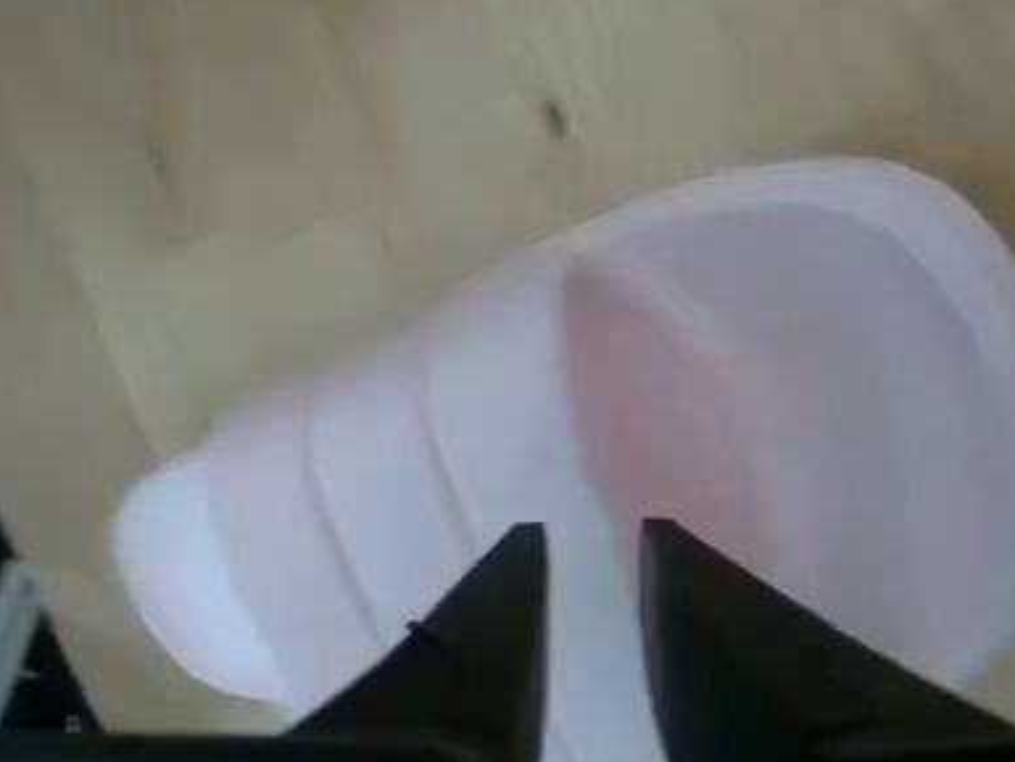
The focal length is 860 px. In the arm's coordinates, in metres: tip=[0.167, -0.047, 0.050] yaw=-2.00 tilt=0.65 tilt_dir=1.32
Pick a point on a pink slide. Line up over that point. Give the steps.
Pink slide: pixel (768, 433)
Spot straight below the gripper: (728, 432)
Error right in the picture ≈ 0.006 m
Error up in the picture ≈ 0.001 m
Picture right, in the arm's axes = (cos(yaw), sin(yaw)) = (cos(-2.00), sin(-2.00)) = (-0.416, -0.909)
Picture up, in the arm's axes = (-sin(yaw), cos(yaw)) = (0.909, -0.416)
Move = error right × picture right + error up × picture up = 0.006 × (-0.416, -0.909) + 0.001 × (0.909, -0.416) = (-0.002, -0.006) m
Goal = tip + move = (0.167, -0.047) + (-0.002, -0.006) = (0.165, -0.053) m
Length of the move = √((-0.002)² + (-0.006)²) = 0.006 m
Already lined up (within 0.02 m)? 0.006 < 0.02, so yes
